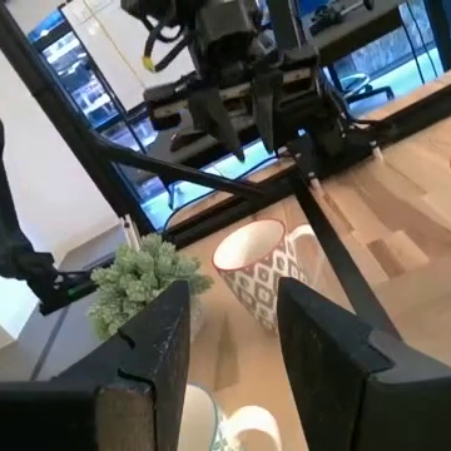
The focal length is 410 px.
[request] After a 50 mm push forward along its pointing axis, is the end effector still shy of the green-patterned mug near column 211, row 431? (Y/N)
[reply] Y.
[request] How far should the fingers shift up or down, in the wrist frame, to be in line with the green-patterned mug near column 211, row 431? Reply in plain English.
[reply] Nudge it 156 mm down.
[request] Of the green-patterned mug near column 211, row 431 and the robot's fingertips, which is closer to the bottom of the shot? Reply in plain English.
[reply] The green-patterned mug near column 211, row 431 is closer to the bottom edge than the robot's fingertips.
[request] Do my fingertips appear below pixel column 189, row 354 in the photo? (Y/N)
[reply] N.
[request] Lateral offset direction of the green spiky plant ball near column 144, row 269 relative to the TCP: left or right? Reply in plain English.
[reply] The green spiky plant ball near column 144, row 269? left.
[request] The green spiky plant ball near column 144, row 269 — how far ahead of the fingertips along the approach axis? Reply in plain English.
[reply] Something like 318 mm.
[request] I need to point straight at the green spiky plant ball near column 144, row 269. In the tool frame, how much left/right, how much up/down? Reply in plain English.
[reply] You'd move 68 mm left and 152 mm down.
